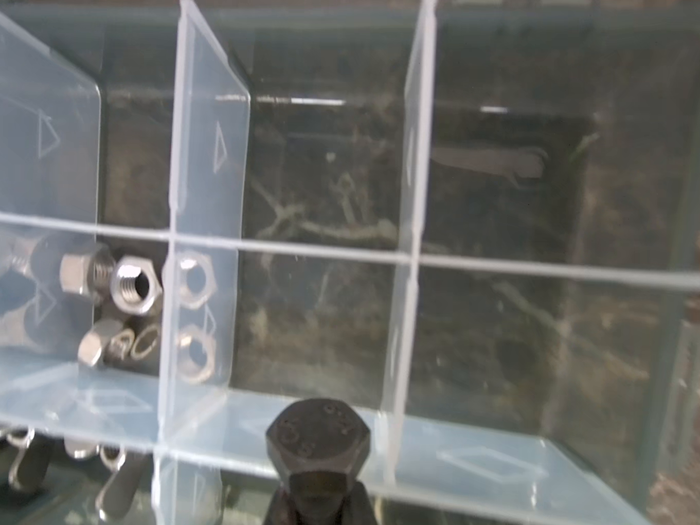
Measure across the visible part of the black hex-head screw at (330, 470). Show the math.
True size ≈ 2.0 cm
Edge pixels: (284, 486), (367, 458)
Apparent size = √((367 − 284)² + (486 − 458)²) = 88 px
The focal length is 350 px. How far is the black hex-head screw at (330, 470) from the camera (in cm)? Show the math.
Distance = focal length × true size / apparent size = 350 × 2.0 / 88 = 8.0 cm
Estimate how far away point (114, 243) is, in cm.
16.8
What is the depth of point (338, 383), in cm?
16.0
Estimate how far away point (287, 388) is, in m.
0.163
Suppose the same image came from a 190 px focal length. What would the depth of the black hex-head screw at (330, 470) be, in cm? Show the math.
Distance = focal length × true size / apparent size = 190 × 2.0 / 88 = 4.3 cm
